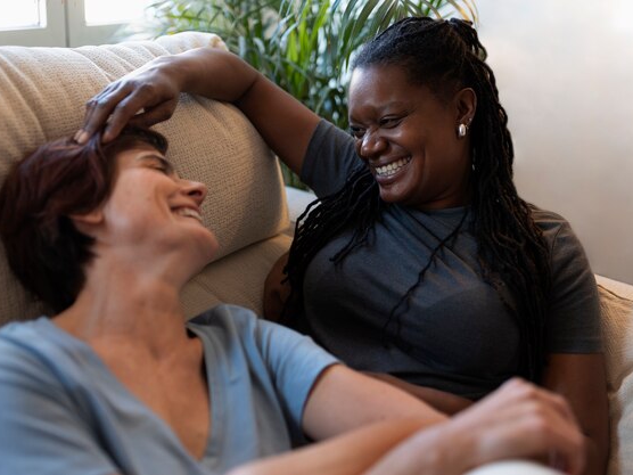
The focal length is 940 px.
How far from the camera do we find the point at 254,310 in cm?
160

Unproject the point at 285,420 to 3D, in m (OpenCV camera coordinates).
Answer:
(-0.04, 0.23, 1.20)

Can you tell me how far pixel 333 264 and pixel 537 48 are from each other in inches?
57.2

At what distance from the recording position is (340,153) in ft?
5.46

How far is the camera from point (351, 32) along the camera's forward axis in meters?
2.14

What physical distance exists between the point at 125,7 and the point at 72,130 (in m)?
1.31

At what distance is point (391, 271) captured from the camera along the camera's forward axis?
1478 mm

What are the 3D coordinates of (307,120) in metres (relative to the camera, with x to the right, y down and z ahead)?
(-0.02, -0.21, 1.66)

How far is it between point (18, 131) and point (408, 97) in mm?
595

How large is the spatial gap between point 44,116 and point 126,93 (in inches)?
4.6

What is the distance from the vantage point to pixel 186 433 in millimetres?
1093

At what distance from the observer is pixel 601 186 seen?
2.71 metres

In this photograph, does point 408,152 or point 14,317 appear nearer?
point 14,317

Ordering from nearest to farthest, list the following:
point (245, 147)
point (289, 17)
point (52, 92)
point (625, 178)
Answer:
point (52, 92) < point (245, 147) < point (289, 17) < point (625, 178)

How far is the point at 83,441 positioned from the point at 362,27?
1.39 meters

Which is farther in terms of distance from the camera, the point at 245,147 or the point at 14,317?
the point at 245,147

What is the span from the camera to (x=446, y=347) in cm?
141

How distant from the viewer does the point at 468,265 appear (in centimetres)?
145

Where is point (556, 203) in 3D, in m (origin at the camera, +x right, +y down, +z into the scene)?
(0.72, -0.10, 2.81)

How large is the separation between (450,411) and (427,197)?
36cm

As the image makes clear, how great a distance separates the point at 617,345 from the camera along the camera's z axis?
153cm

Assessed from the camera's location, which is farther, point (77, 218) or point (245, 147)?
point (245, 147)

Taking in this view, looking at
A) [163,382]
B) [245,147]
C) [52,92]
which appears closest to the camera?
[163,382]
